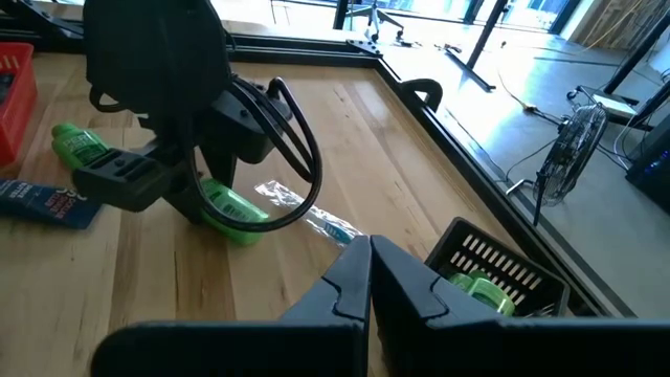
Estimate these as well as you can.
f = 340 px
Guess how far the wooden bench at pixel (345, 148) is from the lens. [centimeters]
45.7 cm
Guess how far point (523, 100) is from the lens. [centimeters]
289.1 cm
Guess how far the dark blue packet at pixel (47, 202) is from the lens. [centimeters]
28.2 cm
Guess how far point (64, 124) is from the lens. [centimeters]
34.4 cm
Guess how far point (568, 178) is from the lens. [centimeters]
167.5 cm
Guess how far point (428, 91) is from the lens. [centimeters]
59.0 cm
